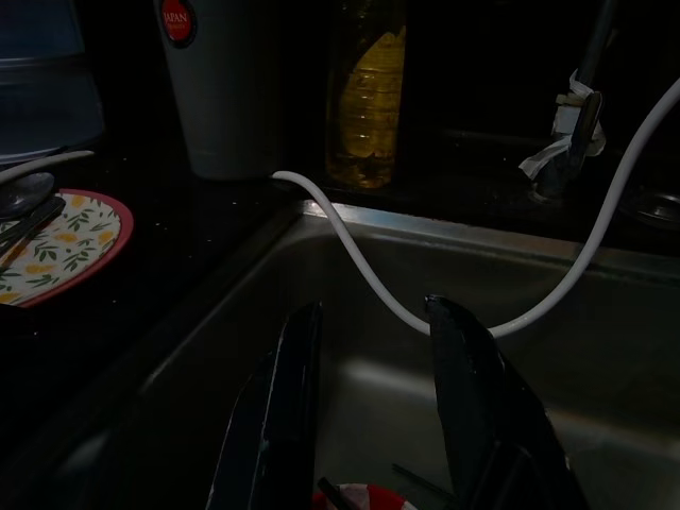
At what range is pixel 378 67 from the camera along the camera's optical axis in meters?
0.406

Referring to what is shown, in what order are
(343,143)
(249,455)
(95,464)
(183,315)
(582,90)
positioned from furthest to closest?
(343,143) > (582,90) > (183,315) > (95,464) > (249,455)

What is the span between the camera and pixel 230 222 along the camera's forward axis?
1.280 ft

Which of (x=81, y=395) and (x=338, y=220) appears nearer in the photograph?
(x=81, y=395)

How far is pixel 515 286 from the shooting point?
396 mm

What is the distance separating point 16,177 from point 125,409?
267 millimetres

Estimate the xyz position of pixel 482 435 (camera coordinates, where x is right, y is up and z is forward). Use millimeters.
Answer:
(23, -30, 69)

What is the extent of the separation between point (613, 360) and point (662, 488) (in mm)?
115

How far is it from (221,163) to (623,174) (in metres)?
0.361

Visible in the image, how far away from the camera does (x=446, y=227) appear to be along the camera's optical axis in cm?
40.5

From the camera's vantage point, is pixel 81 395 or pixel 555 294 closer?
pixel 81 395

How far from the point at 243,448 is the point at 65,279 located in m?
0.273

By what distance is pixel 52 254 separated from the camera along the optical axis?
321mm

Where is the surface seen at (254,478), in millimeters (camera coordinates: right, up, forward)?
(-12, -33, 62)

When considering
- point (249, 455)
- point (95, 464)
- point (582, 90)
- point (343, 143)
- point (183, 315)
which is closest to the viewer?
point (249, 455)

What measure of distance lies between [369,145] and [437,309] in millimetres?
360

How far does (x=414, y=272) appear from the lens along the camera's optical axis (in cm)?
42.2

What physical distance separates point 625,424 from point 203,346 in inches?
15.73

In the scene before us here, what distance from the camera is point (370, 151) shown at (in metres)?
0.445

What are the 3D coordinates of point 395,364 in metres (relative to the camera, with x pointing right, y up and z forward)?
(0.065, -0.126, 0.475)

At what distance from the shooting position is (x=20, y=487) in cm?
20.4

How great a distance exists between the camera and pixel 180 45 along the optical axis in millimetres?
392

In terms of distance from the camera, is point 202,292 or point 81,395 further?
point 202,292
